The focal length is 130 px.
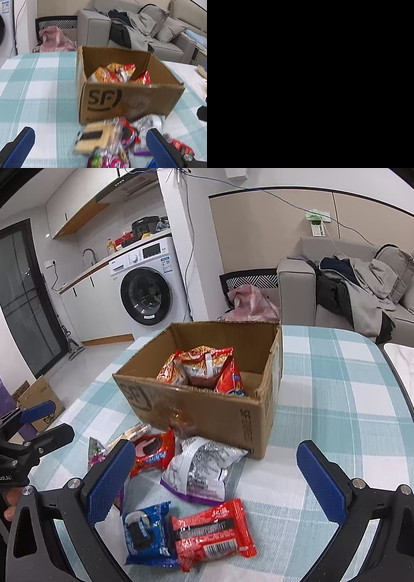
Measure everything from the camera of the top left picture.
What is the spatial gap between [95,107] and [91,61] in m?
0.184

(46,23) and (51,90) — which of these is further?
(46,23)

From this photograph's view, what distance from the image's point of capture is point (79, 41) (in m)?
1.619

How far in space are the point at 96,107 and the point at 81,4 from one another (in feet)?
6.361

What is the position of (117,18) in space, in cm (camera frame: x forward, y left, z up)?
(146.4, -18.0, 78.8)

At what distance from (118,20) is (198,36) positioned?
182.7 cm

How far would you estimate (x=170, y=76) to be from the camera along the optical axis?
0.339m

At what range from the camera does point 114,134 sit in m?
0.229

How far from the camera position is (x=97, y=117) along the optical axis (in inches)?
11.77

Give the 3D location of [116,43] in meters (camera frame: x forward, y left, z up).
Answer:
(1.315, -0.132, 0.410)

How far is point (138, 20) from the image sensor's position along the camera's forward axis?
156.9 cm

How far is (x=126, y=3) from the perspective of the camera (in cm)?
175.9

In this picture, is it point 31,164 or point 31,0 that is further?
point 31,0

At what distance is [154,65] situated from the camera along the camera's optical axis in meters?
0.414

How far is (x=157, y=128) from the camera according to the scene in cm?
26.9

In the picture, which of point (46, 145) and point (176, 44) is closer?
point (46, 145)

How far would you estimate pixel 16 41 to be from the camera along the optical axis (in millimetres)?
1278

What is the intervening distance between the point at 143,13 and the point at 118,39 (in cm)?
75.2

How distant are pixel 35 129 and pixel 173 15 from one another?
2689 mm

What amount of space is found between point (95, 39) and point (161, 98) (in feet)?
3.709

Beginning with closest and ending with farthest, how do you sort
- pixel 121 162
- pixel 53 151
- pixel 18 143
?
pixel 18 143
pixel 121 162
pixel 53 151

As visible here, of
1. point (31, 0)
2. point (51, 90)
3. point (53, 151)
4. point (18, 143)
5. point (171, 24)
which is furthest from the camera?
point (171, 24)

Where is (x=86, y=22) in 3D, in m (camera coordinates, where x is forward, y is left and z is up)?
(1.236, 0.157, 0.626)
